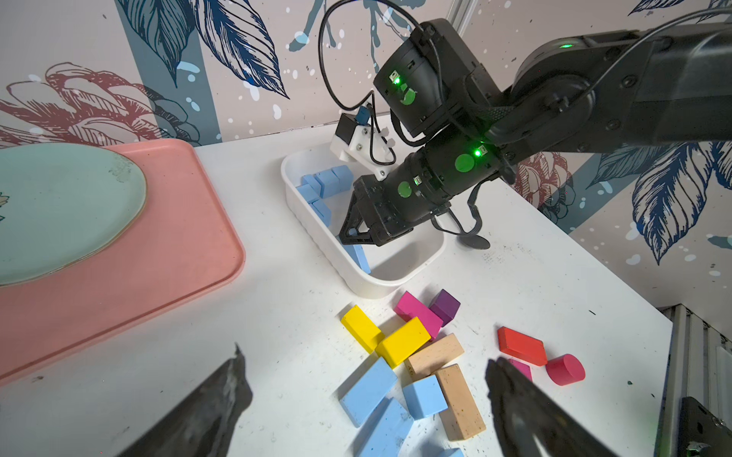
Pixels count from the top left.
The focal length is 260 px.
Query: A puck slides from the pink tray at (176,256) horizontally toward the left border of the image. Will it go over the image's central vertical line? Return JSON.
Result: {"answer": "no"}
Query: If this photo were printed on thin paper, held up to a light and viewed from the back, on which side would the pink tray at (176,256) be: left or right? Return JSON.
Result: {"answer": "right"}
